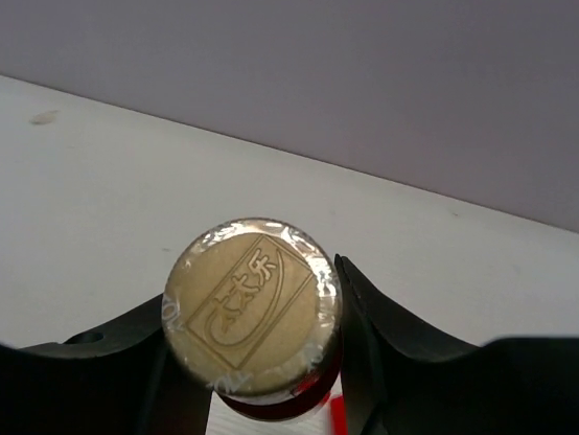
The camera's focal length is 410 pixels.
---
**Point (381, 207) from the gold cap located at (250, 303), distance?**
38.1 centimeters.

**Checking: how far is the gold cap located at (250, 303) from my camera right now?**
8.1 centimeters.

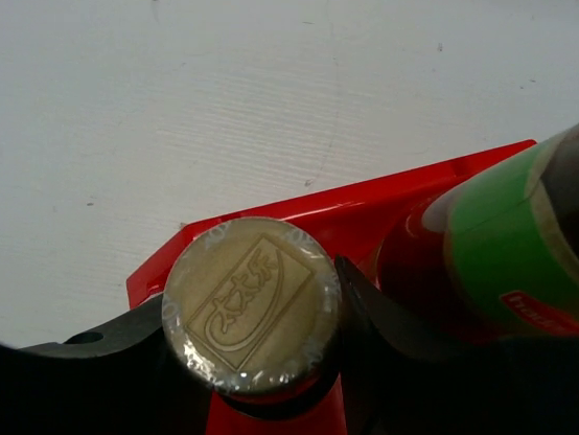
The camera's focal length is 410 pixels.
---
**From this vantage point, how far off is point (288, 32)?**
27.0 centimeters.

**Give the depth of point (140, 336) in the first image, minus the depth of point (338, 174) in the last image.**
-16.0 centimeters.

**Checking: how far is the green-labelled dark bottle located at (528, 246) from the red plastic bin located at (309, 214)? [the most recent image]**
8.3 centimeters.

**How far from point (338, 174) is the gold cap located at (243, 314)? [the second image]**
16.8 centimeters.

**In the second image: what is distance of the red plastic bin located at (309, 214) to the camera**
15.1 centimeters.

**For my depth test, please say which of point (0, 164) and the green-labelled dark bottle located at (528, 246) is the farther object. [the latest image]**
Point (0, 164).

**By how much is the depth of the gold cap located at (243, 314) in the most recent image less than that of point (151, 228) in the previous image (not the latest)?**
34.6 centimeters.

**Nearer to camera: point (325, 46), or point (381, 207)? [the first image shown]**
Point (325, 46).

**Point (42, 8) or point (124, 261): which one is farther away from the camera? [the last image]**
Point (42, 8).

